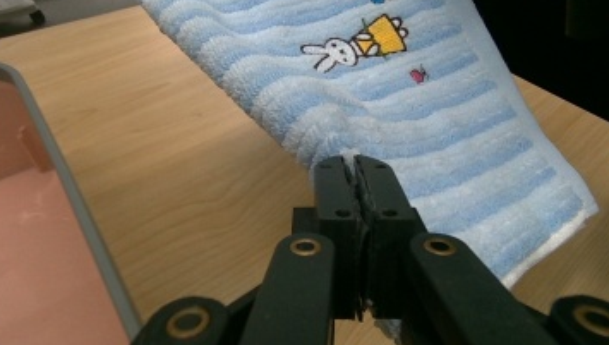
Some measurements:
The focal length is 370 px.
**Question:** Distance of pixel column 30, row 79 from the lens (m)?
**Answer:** Depth: 0.371 meters.

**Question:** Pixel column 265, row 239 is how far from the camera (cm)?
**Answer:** Approximately 25.7 centimeters.

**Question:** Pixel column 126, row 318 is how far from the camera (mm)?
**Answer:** Around 132 millimeters.

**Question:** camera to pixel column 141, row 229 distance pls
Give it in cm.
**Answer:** Approximately 26.0 centimeters.

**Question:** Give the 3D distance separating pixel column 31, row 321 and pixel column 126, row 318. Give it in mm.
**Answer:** Around 127 millimeters, point to point.

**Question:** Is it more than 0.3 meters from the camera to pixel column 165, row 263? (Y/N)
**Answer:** N

